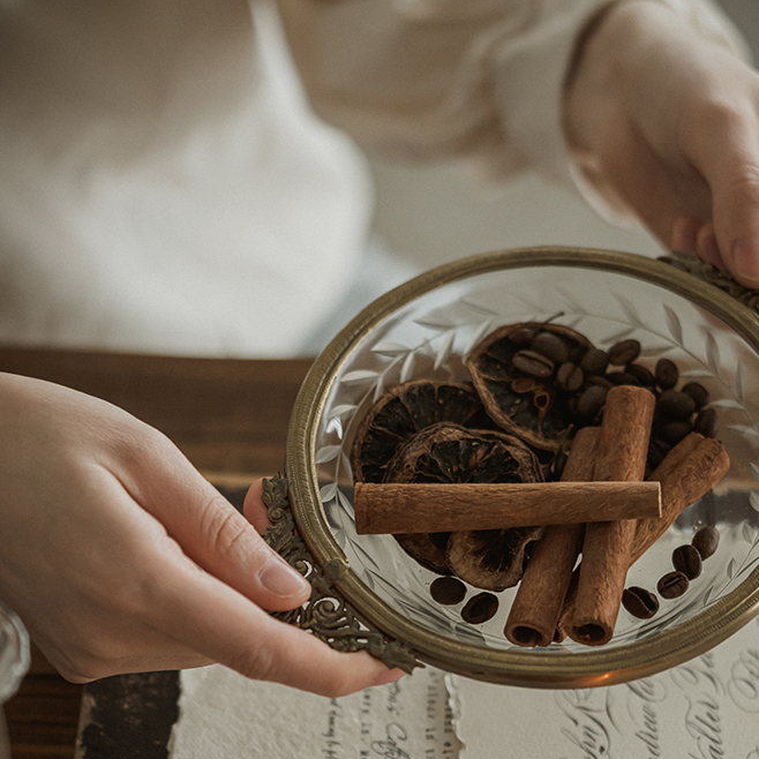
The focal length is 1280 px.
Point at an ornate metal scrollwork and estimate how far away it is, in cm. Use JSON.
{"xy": [323, 594], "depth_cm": 33.4}
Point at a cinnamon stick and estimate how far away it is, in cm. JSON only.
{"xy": [497, 505], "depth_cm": 34.8}
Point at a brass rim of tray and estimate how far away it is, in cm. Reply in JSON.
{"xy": [568, 662], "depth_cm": 32.1}
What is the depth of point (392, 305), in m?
0.384
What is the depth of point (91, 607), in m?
0.327
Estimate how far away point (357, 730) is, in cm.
41.2
